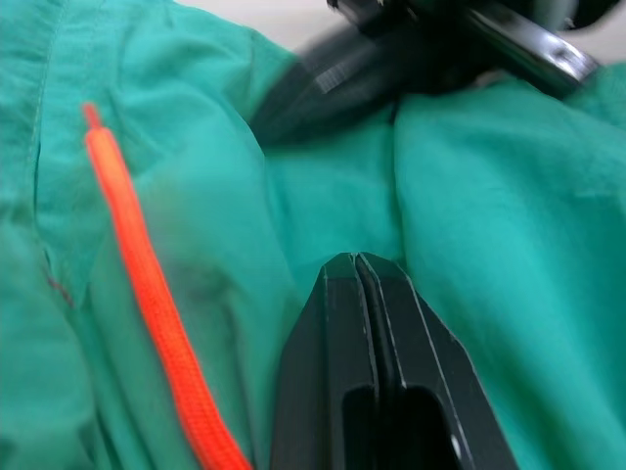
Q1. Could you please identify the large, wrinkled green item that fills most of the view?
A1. A piece of cloth, possibly a garment

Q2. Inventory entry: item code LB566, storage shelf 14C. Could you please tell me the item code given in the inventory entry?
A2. LB566

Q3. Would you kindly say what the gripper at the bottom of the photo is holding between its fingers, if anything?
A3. Nothing; its fingers are closed together

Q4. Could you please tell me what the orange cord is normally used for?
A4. A cord like this is normally used for tying or fastening things.

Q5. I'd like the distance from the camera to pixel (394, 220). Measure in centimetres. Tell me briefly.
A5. The distance between the lens and pixel (394, 220) is 10.5 centimetres.

